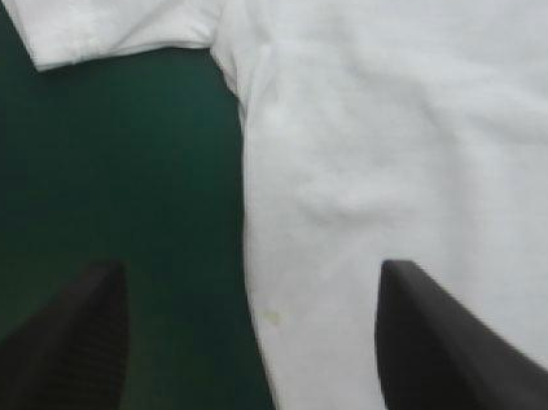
the spot at (498, 339) distance to camera: 9.3 cm.
the spot at (139, 70) range from camera: 23.0 cm.
deeper object, the spot at (240, 225) vs the spot at (65, 358): The spot at (240, 225).
the spot at (9, 181) distance to camera: 23.6 cm.
Distance (the spot at (95, 128), the spot at (9, 181)): 3.8 cm.
depth at the spot at (434, 163): 23.0 cm.
